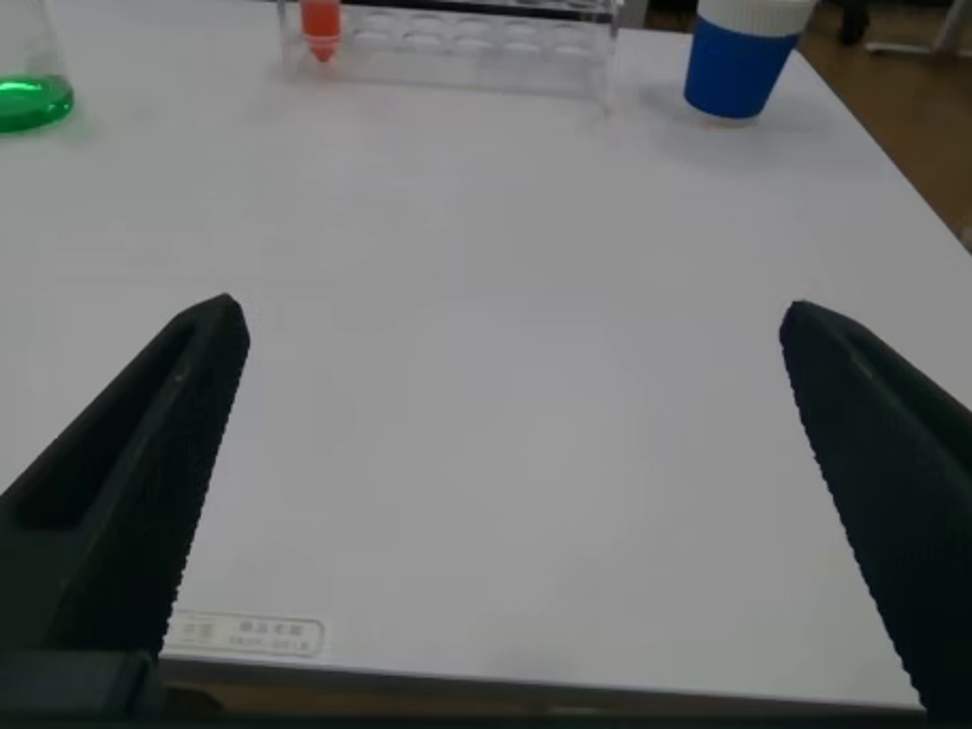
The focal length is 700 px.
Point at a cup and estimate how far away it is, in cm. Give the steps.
Location: (750, 20)
Opposite edges: (695, 35), (790, 50)
Size in the image = sqrt((790 - 695)^2 + (50 - 35)^2) = 96 px
Actual size ≈ 6.3 cm
Distance = focal length * actual size / size in the image = 700 * 6.3 / 96 = 45.9 cm
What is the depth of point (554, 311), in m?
0.34
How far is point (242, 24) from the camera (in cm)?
58.2
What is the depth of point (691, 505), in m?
0.27
